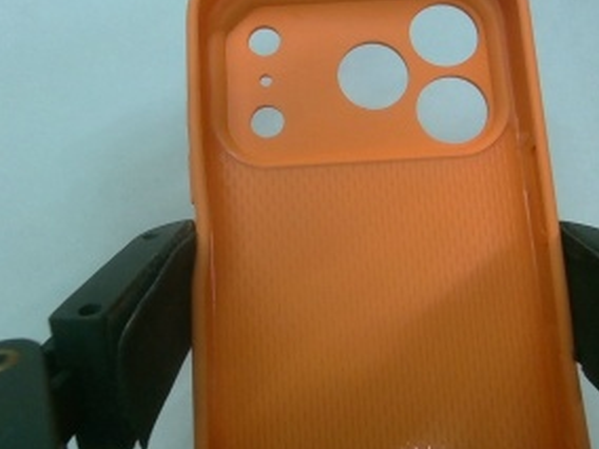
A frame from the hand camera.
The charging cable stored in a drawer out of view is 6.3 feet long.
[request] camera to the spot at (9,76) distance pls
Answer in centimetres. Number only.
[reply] 19.5
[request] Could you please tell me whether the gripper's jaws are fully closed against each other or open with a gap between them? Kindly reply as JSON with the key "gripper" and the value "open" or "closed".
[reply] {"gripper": "open"}
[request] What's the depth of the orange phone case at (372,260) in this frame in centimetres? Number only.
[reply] 8.7
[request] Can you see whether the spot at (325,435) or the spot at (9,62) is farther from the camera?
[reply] spot at (9,62)
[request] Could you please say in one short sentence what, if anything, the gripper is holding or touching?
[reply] The gripper's jaws are on either side of an orange phone case and appear to be touching it.
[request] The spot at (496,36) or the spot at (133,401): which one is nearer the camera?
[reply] spot at (133,401)
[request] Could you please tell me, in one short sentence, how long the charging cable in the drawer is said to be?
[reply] The charging cable is 6.3 feet long.
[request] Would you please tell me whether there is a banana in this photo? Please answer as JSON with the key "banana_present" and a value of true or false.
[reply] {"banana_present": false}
